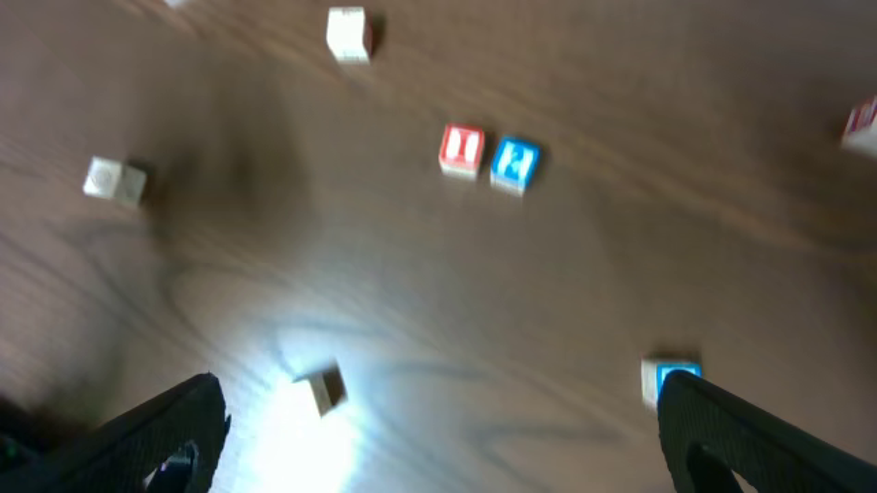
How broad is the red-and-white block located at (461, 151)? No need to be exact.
3 centimetres
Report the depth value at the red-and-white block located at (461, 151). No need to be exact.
34 centimetres
